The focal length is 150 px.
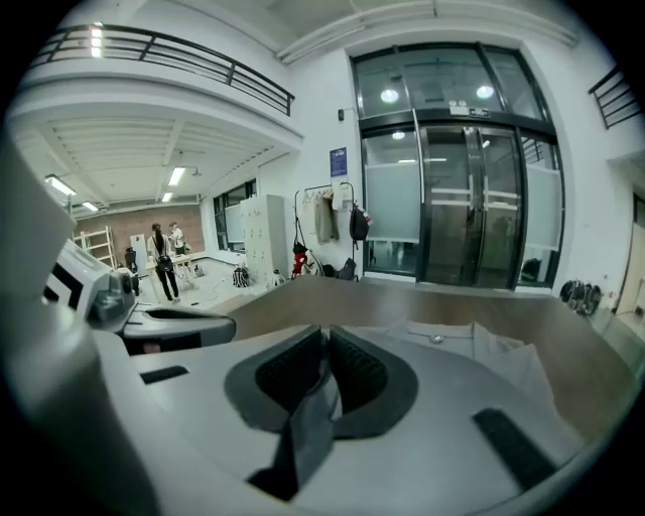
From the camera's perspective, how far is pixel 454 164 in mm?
1565

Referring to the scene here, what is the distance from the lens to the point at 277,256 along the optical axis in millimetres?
2883

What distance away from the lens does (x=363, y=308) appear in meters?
0.427

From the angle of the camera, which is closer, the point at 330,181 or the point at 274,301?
the point at 274,301

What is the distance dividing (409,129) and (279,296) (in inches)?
108.66

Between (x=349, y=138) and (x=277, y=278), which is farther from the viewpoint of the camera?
(x=277, y=278)

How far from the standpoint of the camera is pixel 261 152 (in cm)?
278.4

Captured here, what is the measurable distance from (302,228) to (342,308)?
2.259 meters

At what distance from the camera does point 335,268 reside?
101.68 inches

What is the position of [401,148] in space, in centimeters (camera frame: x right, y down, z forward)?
(116.2, -158.1, 190.6)

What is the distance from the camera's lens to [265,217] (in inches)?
102.61

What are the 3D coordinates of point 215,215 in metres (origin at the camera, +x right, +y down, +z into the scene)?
(-4.360, -1.479, 5.169)

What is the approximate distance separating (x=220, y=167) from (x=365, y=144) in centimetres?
346.5

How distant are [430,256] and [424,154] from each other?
151.4 centimetres

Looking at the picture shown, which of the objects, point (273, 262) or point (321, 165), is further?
point (273, 262)

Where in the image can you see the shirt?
(475, 348)

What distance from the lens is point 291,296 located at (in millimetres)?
522

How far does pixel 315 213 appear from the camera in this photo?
2.013 metres
